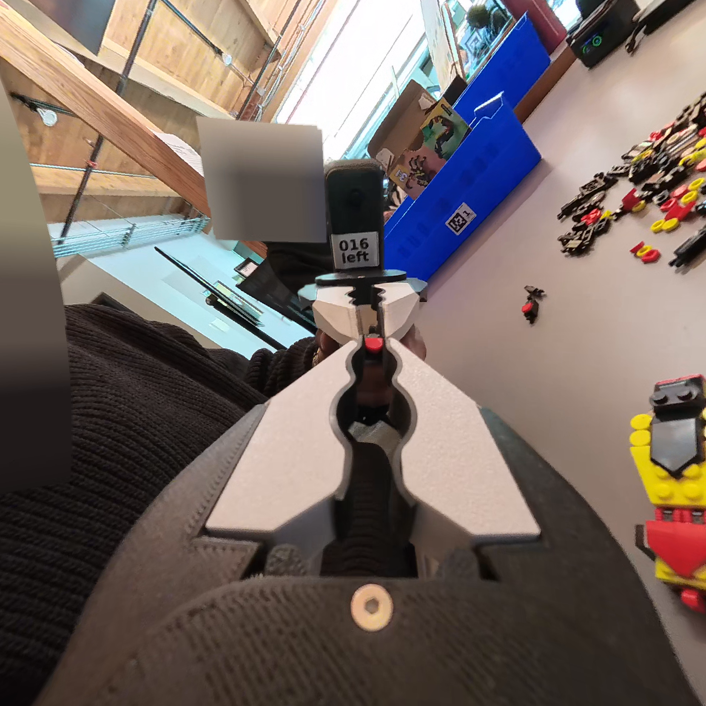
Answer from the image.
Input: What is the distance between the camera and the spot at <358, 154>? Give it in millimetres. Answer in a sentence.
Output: Measured from the camera, the spot at <358, 154> is 4957 millimetres away.
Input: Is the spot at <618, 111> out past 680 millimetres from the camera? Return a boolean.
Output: false
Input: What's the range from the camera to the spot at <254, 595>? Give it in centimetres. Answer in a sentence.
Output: The spot at <254, 595> appears at a camera distance of 5.0 centimetres.
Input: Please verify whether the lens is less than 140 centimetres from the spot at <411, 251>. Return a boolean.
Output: true
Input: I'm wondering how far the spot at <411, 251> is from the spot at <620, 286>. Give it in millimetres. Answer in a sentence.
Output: Measured point to point, the spot at <620, 286> and the spot at <411, 251> are 385 millimetres apart.
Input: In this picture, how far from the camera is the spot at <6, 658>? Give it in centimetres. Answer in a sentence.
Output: The range from the camera to the spot at <6, 658> is 12.6 centimetres.
